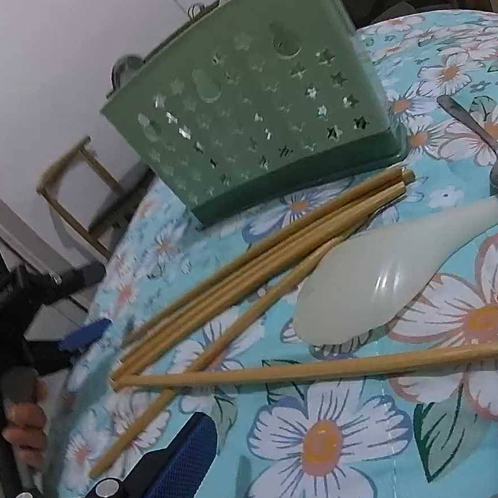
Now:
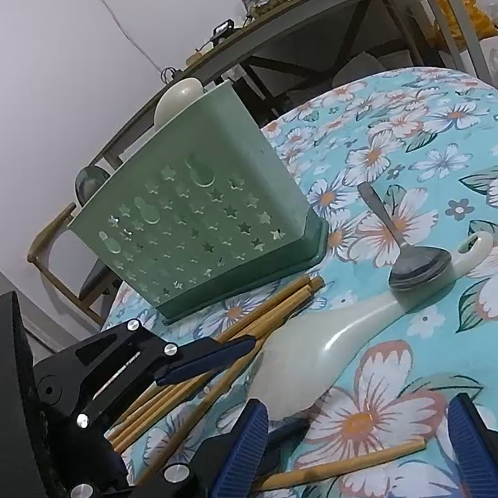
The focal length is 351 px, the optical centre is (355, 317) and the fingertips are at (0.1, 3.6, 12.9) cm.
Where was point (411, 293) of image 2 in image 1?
out of view
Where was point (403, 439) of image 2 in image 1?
out of view
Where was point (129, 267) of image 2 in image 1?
[167, 159]
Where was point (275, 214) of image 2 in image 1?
[363, 99]
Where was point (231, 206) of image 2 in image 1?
[312, 84]
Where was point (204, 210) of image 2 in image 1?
[278, 87]
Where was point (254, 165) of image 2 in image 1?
[346, 42]
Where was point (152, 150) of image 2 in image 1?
[224, 16]
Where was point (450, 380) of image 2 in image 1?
out of view
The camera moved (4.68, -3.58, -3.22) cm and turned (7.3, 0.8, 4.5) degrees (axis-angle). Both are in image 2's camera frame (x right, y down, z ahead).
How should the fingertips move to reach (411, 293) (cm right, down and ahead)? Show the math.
Same point in image 1: out of view, so can't triangulate
Depth by eye ≈ 18.4 cm
Right of the camera = (x - centre x) · depth / focal length = (411 - 355) · 18.4 / 351 = 2.9 cm
Down from the camera = (y - centre y) · depth / focal length = (293 - 317) · 18.4 / 351 = -1.3 cm
From the fingertips = (right, down, depth) - fingertips = (2.9, -1.3, 18.4) - (0.1, 3.6, 12.9) = (2.8, -4.9, 5.5) cm
Would closing now pinch that exact spot? no
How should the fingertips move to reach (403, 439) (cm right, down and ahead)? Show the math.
Same point in image 1: out of view, so can't triangulate
Depth by eye ≈ 14.2 cm
Right of the camera ≈ 2.0 cm
Down from the camera ≈ 5.2 cm
From the fingertips = (right, down, depth) - fingertips = (2.0, 5.2, 14.2) - (0.1, 3.6, 12.9) = (1.9, 1.6, 1.3) cm
Would closing now pinch that exact spot? no
